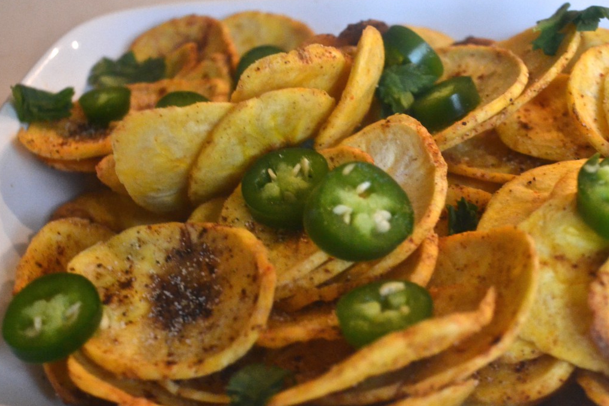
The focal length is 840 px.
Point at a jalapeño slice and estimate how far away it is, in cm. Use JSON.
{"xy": [358, 213], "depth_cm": 18.5}
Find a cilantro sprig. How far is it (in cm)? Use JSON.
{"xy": [566, 19], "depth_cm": 24.4}
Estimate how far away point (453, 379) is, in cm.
17.1
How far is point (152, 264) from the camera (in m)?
0.207
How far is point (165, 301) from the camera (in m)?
0.203
